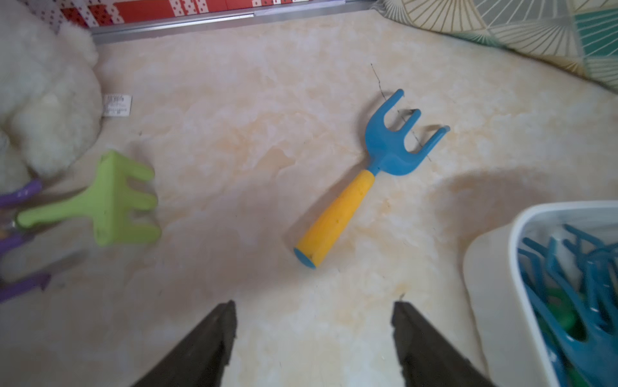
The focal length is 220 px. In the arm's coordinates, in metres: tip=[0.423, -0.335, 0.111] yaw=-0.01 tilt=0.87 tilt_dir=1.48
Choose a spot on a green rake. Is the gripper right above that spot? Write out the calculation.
Green rake: at (113, 200)
Going straight down, the gripper lands at: (301, 301)
Offset right in the image ≈ -0.152 m
Offset up in the image ≈ 0.069 m
Image right, in the arm's axes = (cos(yaw), sin(yaw)) = (cos(-0.01), sin(-0.01)) = (1.000, -0.010)
Image up, in the arm's axes = (-sin(yaw), cos(yaw)) = (0.010, 1.000)
Move = offset right × image right + offset up × image up = -0.152 × (1.000, -0.010) + 0.069 × (0.010, 1.000) = (-0.151, 0.071) m
Goal = tip + move = (0.423, -0.335) + (-0.151, 0.071) = (0.272, -0.264) m
Length of the move = √((-0.151)² + 0.071²) = 0.167 m
Lined up (within 0.02 m)? 0.167 ≥ 0.02, so no
